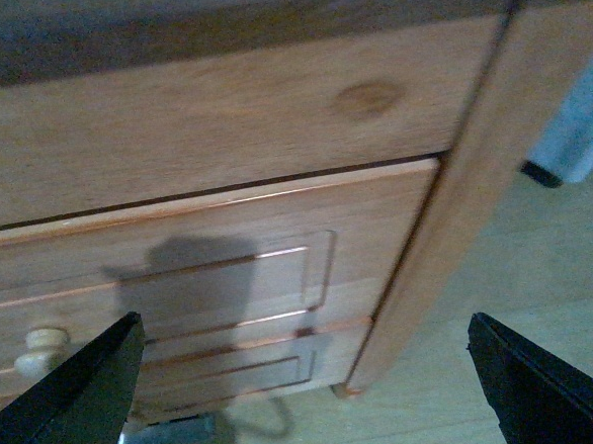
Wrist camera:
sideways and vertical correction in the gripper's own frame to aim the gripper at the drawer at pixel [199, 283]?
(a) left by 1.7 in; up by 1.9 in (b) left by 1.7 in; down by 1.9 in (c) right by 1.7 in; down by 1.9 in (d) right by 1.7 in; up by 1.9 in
(b)
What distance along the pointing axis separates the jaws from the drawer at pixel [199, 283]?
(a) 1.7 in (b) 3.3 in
(b)
